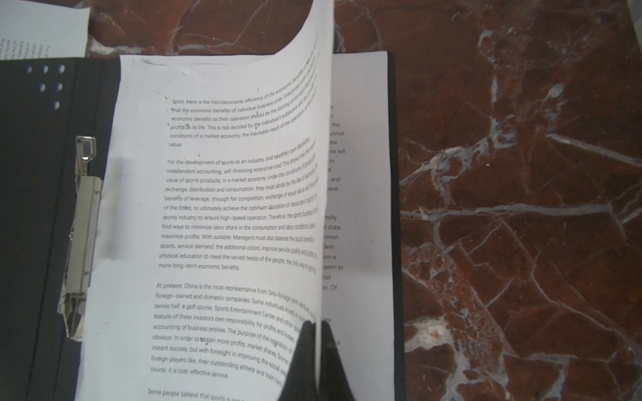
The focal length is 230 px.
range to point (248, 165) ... 17cm
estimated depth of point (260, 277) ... 16cm
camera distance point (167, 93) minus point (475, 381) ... 3cm
